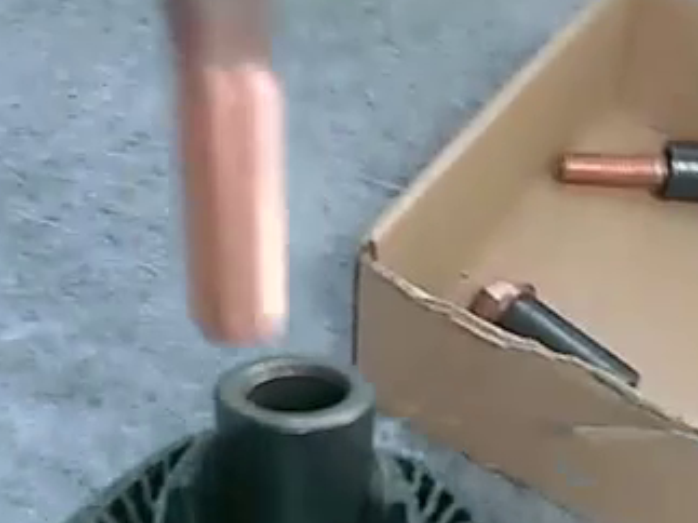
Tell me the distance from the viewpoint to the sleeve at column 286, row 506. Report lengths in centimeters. 10.8
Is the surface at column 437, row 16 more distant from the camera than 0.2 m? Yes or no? Yes.
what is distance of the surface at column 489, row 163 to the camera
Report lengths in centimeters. 25.5
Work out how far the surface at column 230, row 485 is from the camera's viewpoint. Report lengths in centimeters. 11.1
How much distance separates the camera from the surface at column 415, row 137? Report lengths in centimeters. 32.2
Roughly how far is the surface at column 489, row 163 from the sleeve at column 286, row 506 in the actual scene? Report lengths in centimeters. 16.2
